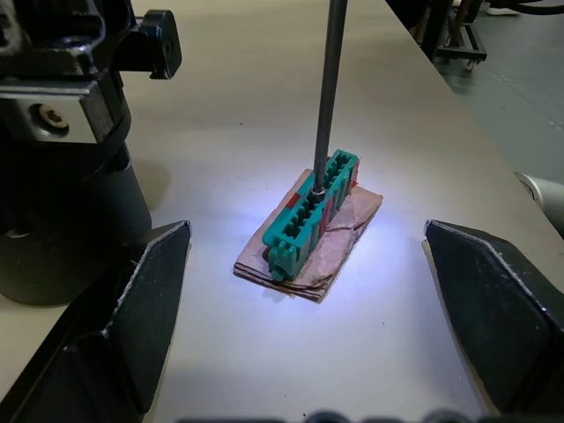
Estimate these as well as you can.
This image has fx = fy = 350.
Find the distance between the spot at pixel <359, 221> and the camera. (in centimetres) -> 11.2 centimetres
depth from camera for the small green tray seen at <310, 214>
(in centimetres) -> 9.9 centimetres
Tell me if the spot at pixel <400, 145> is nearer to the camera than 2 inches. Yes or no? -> no
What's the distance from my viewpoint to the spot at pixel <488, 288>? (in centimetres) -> 7.3 centimetres
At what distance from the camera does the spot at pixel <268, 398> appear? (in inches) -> 3.1 inches
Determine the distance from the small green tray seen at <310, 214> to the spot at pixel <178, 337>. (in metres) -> 0.048 metres
